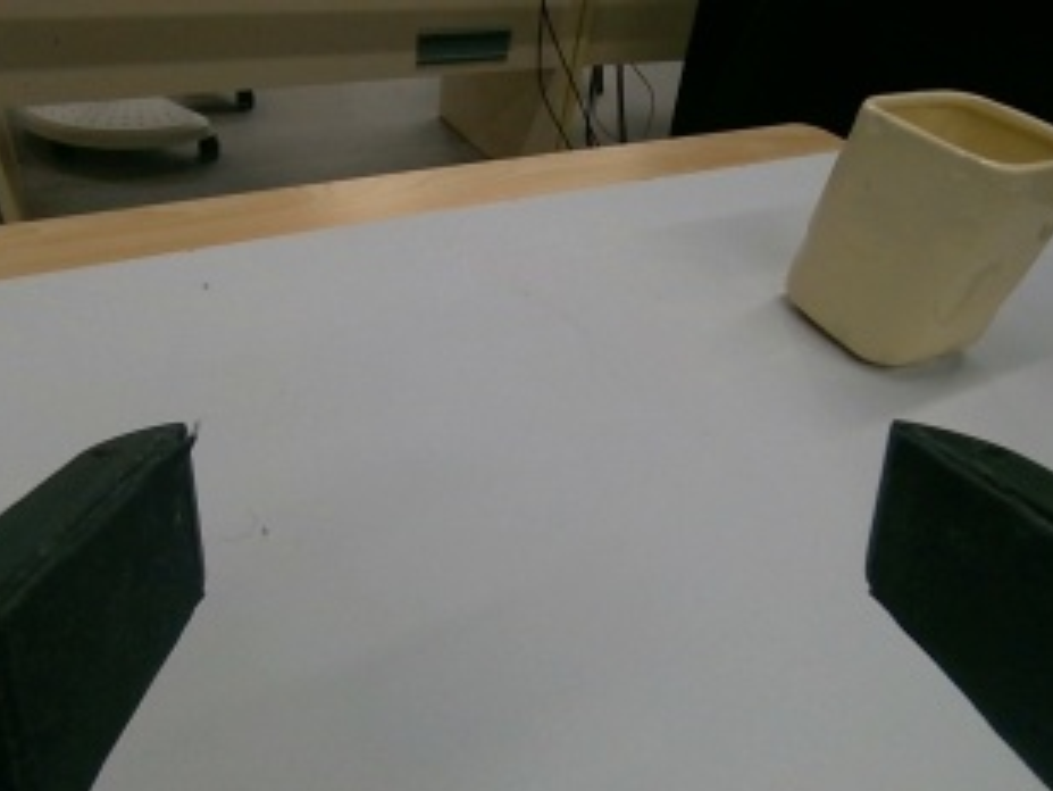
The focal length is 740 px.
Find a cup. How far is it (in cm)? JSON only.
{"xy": [938, 223], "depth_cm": 31.1}
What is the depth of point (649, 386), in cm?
33.7
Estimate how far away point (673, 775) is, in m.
0.205
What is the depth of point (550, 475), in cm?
28.9
